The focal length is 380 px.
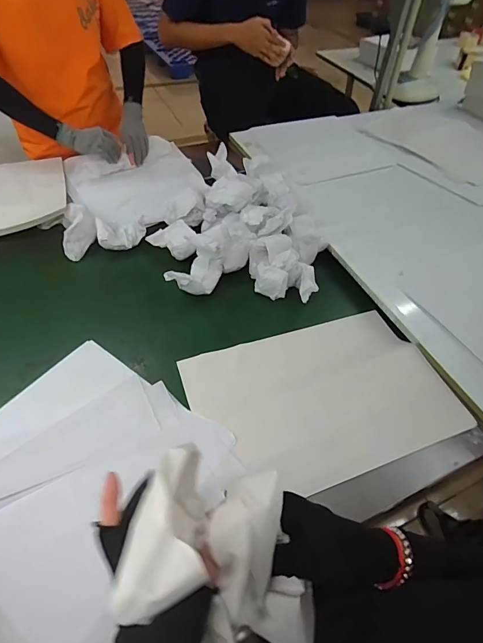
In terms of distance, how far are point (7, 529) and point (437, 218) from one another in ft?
4.139

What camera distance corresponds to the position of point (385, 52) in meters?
1.552

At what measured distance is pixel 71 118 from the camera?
3.639ft

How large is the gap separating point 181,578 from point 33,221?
1.037 metres

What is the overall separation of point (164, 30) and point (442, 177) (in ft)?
3.946

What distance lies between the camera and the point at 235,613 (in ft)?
0.911

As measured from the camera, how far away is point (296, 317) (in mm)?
866

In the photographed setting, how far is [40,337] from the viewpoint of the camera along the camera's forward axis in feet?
2.880

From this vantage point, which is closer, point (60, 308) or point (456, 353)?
point (456, 353)

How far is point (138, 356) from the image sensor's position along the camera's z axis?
768 millimetres

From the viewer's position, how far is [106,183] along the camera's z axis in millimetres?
1100

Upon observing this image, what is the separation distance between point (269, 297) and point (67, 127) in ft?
2.443

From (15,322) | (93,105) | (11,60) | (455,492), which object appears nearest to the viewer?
(15,322)

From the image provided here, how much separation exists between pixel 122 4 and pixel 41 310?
3.167 feet

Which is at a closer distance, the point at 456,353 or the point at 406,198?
the point at 456,353

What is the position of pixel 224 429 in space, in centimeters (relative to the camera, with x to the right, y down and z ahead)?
(-2.8, 18.2, 63.5)

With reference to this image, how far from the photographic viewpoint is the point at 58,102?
3.532ft

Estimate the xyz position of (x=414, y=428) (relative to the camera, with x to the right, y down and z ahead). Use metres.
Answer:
(0.341, 0.212, 0.746)

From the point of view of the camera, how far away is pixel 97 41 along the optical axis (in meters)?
1.095

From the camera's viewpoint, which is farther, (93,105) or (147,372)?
(93,105)

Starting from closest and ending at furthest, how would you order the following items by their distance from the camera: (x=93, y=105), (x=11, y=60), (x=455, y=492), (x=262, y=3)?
(x=11, y=60) → (x=93, y=105) → (x=455, y=492) → (x=262, y=3)

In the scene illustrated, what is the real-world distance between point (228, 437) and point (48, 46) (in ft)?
3.664

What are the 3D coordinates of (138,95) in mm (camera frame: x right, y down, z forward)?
(-322, -707, 1182)
